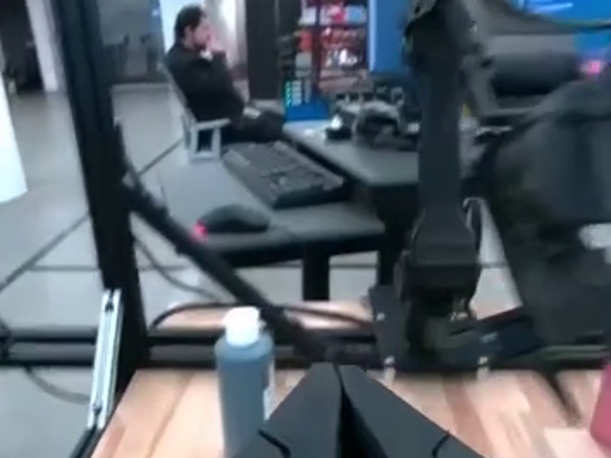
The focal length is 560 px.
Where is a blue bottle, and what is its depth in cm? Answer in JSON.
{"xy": [243, 384], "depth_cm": 46.6}
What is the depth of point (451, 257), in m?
0.600
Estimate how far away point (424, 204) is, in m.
0.601
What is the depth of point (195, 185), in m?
1.190
